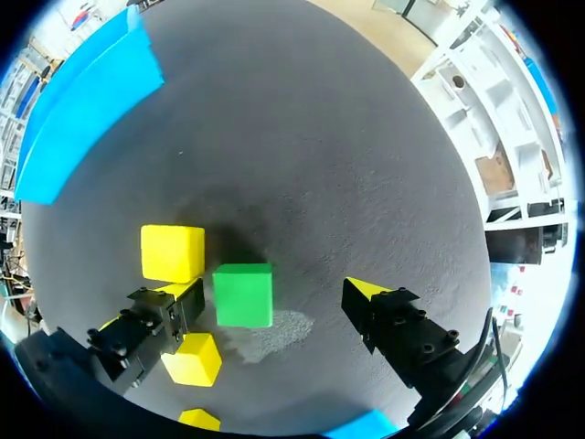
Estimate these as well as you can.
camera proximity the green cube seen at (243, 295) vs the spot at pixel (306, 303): the green cube seen at (243, 295)
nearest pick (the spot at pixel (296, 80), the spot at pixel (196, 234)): the spot at pixel (196, 234)
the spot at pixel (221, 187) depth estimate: 12 centimeters
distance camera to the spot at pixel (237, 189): 12 centimeters
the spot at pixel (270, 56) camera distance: 13 centimeters
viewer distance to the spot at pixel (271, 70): 12 centimeters
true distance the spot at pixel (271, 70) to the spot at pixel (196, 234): 14 centimeters
